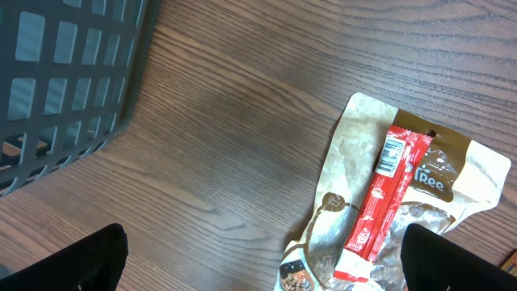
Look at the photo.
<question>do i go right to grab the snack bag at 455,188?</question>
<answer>Yes.</answer>
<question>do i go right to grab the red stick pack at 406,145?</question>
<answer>Yes.</answer>
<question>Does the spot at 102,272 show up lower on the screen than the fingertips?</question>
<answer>Yes.</answer>
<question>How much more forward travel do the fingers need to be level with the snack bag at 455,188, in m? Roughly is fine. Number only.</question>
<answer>0.12</answer>
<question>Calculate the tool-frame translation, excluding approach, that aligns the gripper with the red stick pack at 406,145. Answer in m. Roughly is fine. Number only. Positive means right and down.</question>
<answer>0.12, 0.02</answer>
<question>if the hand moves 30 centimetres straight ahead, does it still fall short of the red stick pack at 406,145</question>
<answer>No.</answer>
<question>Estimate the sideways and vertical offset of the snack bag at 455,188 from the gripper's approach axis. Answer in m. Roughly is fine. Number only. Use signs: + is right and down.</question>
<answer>0.17, 0.06</answer>
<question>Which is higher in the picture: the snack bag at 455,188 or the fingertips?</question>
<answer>The snack bag at 455,188.</answer>
